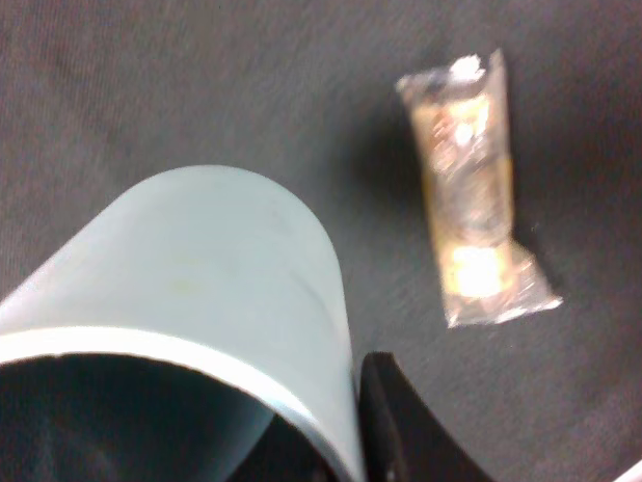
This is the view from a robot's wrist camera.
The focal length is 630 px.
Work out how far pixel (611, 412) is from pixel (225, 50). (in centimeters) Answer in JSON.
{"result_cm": 29.2}

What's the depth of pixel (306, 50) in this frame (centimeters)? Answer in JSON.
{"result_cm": 30.7}

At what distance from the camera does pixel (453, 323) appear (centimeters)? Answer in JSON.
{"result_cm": 33.8}

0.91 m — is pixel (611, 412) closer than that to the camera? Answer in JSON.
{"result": true}

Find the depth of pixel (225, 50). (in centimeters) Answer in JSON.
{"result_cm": 30.5}

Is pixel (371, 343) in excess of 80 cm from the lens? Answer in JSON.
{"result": false}

